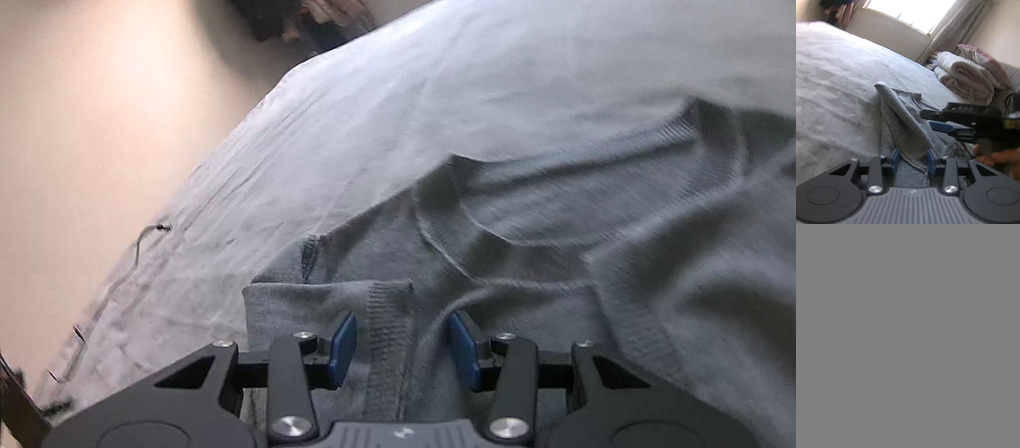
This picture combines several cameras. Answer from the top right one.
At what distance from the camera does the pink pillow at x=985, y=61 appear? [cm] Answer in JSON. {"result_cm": 83.7}
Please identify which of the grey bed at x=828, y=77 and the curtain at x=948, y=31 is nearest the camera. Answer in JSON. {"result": "grey bed"}
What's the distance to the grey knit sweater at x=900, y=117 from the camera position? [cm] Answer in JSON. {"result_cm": 19.2}
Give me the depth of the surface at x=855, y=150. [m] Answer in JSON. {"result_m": 0.124}
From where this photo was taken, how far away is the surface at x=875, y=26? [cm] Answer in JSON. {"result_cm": 180.0}
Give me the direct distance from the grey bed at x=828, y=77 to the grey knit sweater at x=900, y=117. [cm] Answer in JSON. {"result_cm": 16.5}
